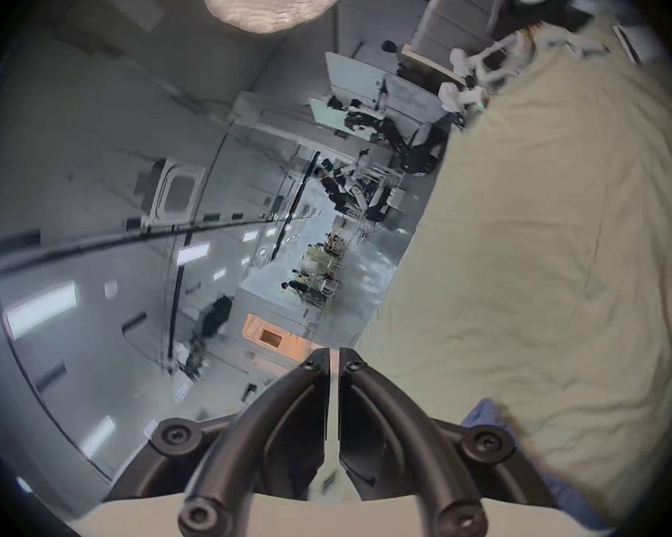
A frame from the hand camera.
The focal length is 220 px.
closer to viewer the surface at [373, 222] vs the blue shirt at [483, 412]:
the blue shirt at [483, 412]
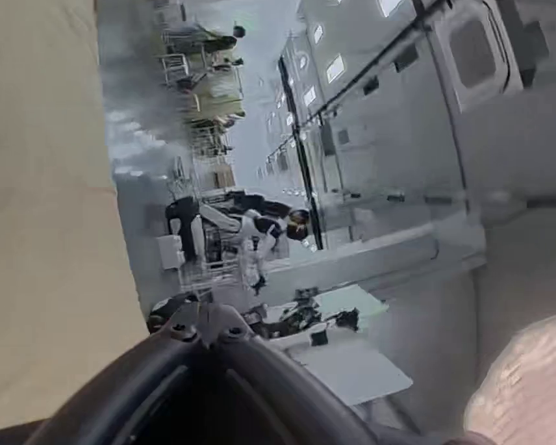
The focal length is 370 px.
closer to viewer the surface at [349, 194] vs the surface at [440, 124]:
the surface at [440, 124]
